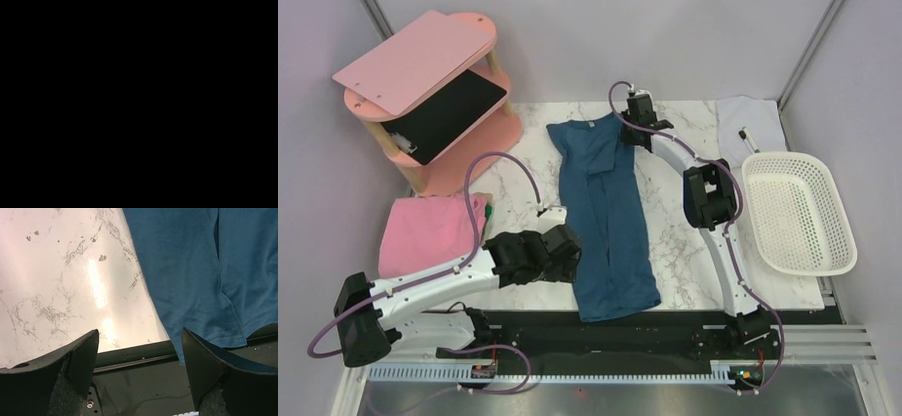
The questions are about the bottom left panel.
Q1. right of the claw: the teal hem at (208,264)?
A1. yep

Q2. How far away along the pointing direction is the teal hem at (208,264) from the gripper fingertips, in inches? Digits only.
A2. 4.7

